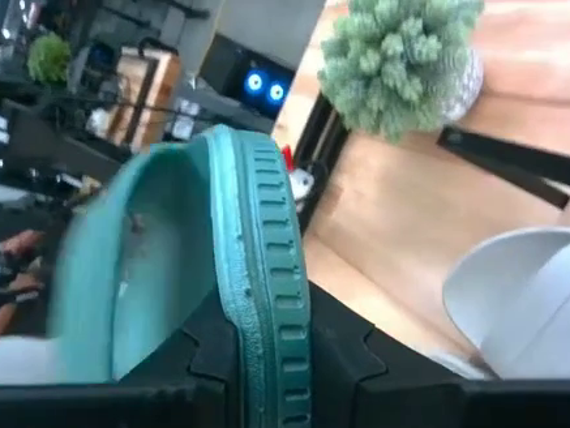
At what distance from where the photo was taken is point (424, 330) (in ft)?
1.339

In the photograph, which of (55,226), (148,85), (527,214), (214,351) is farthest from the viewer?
(55,226)

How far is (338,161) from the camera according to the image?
565 mm

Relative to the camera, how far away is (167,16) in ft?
13.133

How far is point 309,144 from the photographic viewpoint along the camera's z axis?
0.592 meters

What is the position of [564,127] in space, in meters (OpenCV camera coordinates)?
(0.216, -0.068, 0.359)

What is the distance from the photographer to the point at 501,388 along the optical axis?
39 mm

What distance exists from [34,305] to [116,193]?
5.813 ft

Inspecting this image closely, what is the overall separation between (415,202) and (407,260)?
2.35 inches

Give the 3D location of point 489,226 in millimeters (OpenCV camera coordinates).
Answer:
(173, 11, 385)

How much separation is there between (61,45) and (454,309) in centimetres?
220.4

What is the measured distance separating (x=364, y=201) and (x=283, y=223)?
1.396ft

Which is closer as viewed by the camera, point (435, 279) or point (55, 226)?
point (435, 279)

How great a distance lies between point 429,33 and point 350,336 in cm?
34.5

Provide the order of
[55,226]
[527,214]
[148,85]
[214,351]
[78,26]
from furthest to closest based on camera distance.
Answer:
[78,26]
[55,226]
[148,85]
[527,214]
[214,351]

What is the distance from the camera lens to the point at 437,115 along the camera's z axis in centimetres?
39.8

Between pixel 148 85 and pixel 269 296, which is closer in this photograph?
pixel 269 296

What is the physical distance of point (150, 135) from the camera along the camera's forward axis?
1.424m

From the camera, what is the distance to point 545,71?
1.252 feet

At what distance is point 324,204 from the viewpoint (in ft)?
1.862

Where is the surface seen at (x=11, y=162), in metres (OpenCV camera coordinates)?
(-0.303, -0.058, 0.434)

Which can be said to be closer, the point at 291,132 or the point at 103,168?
the point at 103,168

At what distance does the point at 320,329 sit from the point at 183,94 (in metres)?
1.691
